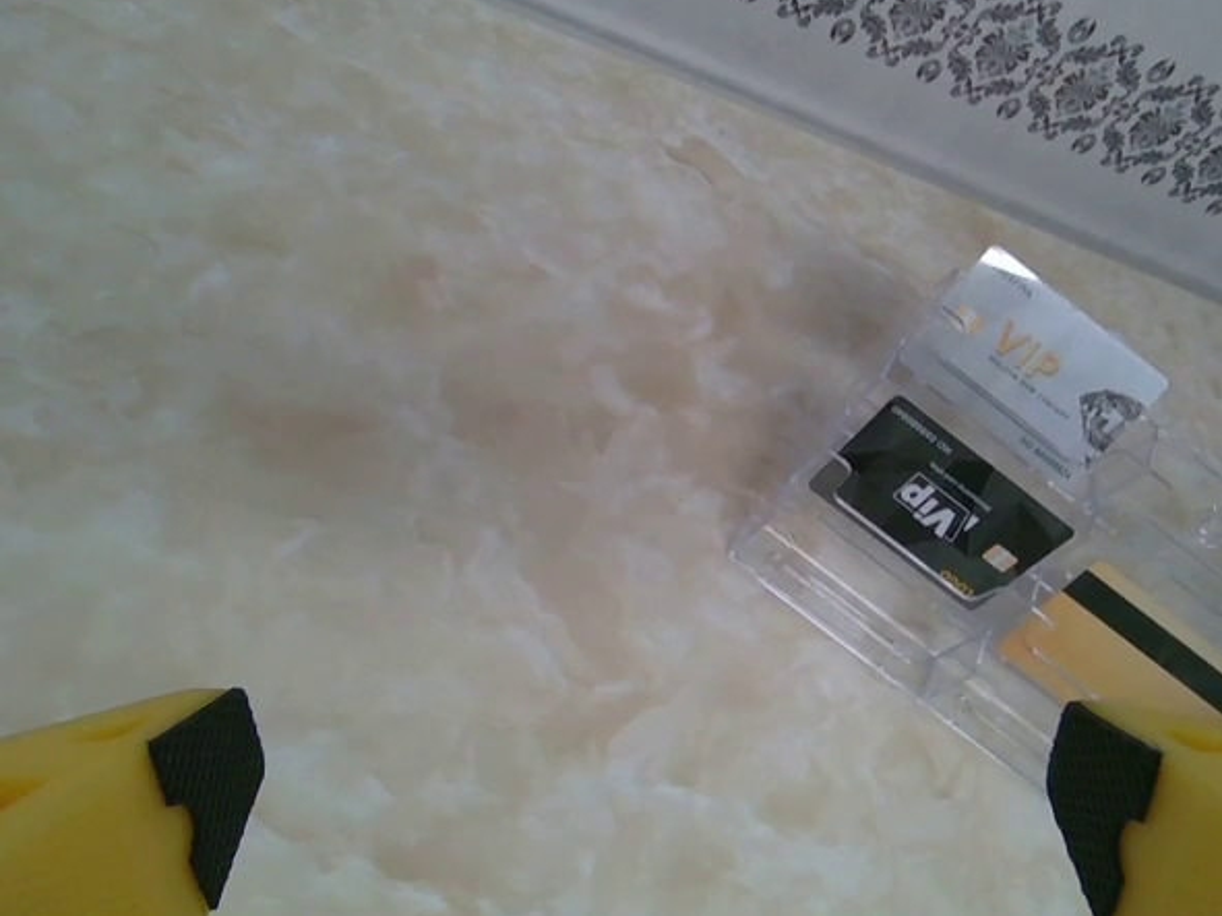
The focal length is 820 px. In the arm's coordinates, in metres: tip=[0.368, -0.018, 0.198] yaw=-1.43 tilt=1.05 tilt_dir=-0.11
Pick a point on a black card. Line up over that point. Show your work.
Black card: pixel (941, 501)
Spot straight below the gripper: (404, 846)
Gap right in the picture ≈ 0.175 m
Gap up in the picture ≈ 0.122 m
Picture right, in the arm's axes = (cos(yaw), sin(yaw)) = (cos(-1.43), sin(-1.43)) = (0.140, -0.990)
Picture up, in the arm's axes = (-sin(yaw), cos(yaw)) = (0.990, 0.140)
Move = gap right * picture right + gap up * picture up = 0.175 * (0.140, -0.990) + 0.122 * (0.990, 0.140) = (0.145, -0.156) m
Target = tip + move = (0.368, -0.018) + (0.145, -0.156) = (0.513, -0.174) m
Length of the move = sqrt(0.145^2 + (-0.156)^2) = 0.213 m
Lined up before moving (within 0.02 m)? 0.213 >= 0.02, so no
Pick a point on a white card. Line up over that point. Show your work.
White card: pixel (1034, 360)
Spot straight below the gripper: (404, 846)
Gap right in the picture ≈ 0.194 m
Gap up in the picture ≈ 0.166 m
Picture right, in the arm's axes = (cos(yaw), sin(yaw)) = (cos(-1.43), sin(-1.43)) = (0.140, -0.990)
Picture up, in the arm's axes = (-sin(yaw), cos(yaw)) = (0.990, 0.140)
Move = gap right * picture right + gap up * picture up = 0.194 * (0.140, -0.990) + 0.166 * (0.990, 0.140) = (0.192, -0.169) m
Target = tip + move = (0.368, -0.018) + (0.192, -0.169) = (0.560, -0.187) m
Length of the move = sqrt(0.192^2 + (-0.169)^2) = 0.256 m
Lined up before moving (within 0.02 m)? 0.256 >= 0.02, so no
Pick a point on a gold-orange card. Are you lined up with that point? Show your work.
Gold-orange card: pixel (1138, 650)
Spot straight below the gripper: (404, 846)
Gap right in the picture ≈ 0.256 m
Gap up in the picture ≈ 0.072 m
Picture right, in the arm's axes = (cos(yaw), sin(yaw)) = (cos(-1.43), sin(-1.43)) = (0.140, -0.990)
Picture up, in the arm's axes = (-sin(yaw), cos(yaw)) = (0.990, 0.140)
Move = gap right * picture right + gap up * picture up = 0.256 * (0.140, -0.990) + 0.072 * (0.990, 0.140) = (0.107, -0.243) m
Target = tip + move = (0.368, -0.018) + (0.107, -0.243) = (0.475, -0.261) m
Length of the move = sqrt(0.107^2 + (-0.243)^2) = 0.266 m
Lined up (within 0.02 m)? 0.266 >= 0.02, so no
